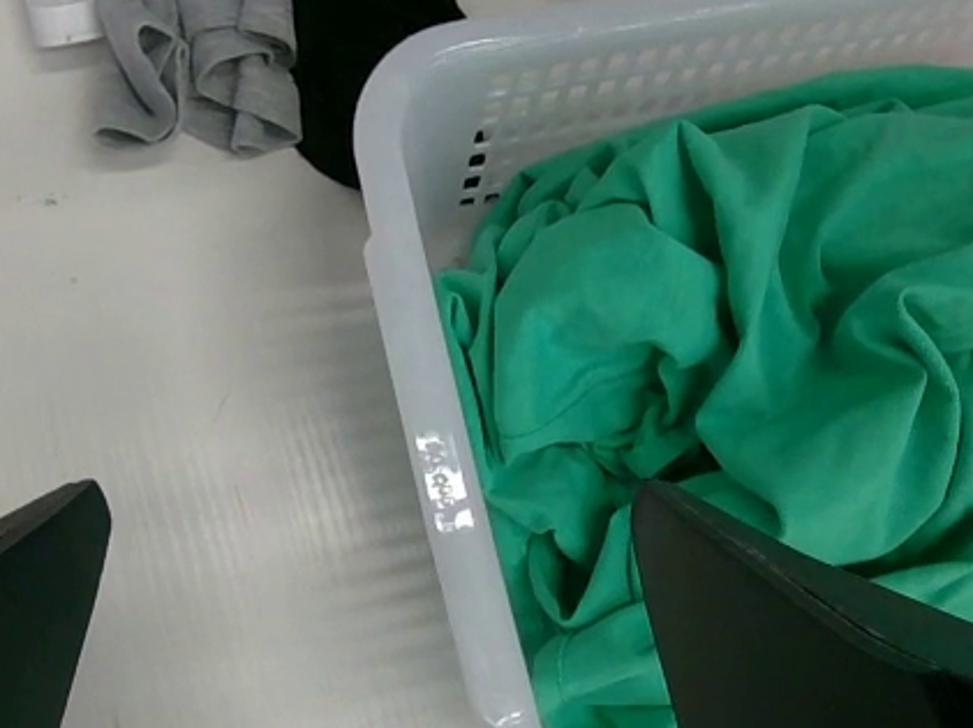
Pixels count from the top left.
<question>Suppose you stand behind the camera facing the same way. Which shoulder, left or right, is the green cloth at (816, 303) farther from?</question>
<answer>left</answer>
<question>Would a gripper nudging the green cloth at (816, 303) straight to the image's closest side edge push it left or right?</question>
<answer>right</answer>
